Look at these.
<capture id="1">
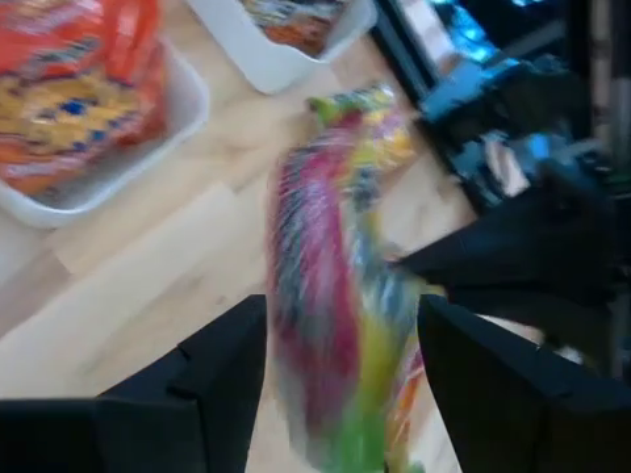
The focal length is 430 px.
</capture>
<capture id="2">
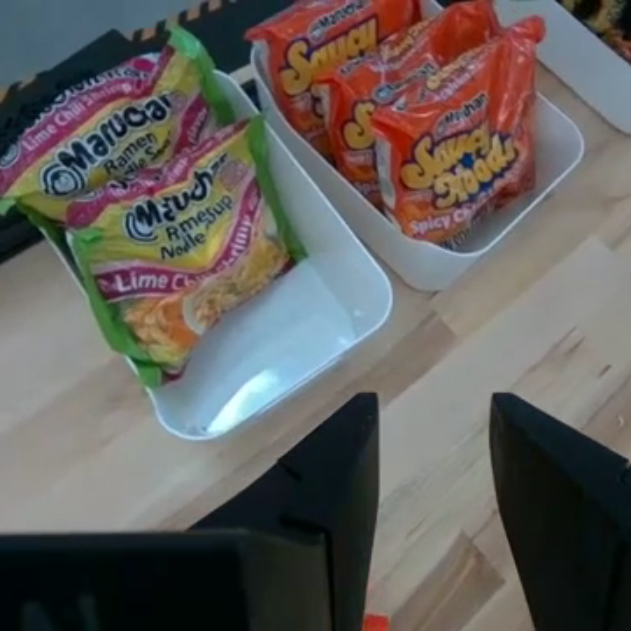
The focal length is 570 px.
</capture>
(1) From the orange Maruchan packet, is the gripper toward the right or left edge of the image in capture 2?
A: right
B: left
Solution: B
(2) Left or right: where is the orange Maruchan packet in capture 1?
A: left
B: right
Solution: A
